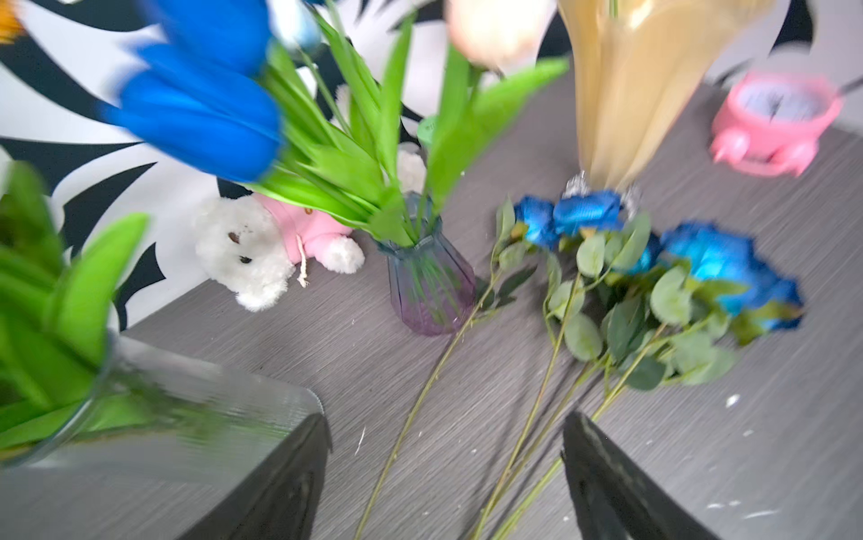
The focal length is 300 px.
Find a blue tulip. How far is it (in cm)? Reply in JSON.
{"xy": [193, 107], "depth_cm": 9.2}
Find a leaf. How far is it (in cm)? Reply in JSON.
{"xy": [591, 252], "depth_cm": 29.2}
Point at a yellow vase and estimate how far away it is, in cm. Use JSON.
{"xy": [645, 51], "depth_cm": 20.8}
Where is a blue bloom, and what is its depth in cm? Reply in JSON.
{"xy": [591, 210], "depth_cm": 29.6}
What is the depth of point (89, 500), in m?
0.325
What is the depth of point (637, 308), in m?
0.273
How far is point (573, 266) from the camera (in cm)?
34.1
